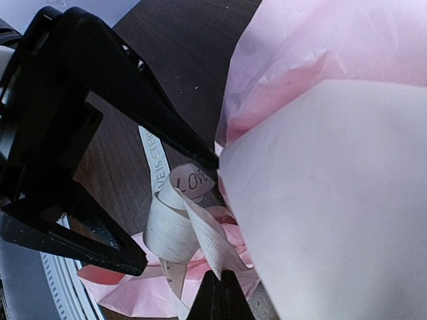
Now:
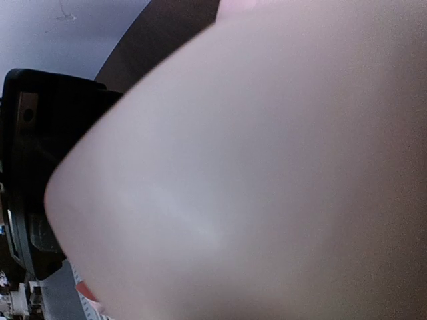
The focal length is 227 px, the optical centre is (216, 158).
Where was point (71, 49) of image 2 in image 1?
hidden
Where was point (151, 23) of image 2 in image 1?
[142, 21]
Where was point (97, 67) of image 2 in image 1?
hidden
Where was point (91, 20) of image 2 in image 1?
[82, 8]
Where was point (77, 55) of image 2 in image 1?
hidden
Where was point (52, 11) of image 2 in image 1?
out of view
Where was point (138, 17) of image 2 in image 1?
[128, 13]
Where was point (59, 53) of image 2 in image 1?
hidden
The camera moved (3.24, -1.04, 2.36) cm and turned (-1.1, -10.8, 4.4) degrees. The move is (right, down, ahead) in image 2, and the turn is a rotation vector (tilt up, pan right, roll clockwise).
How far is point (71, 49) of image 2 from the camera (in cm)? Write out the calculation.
In image 1: hidden, so can't triangulate
Estimated depth ≈ 44.5 cm
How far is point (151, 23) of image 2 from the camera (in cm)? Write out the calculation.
In image 1: (142, 21)
Lens distortion: too large to triangulate
Estimated depth ≈ 37.5 cm
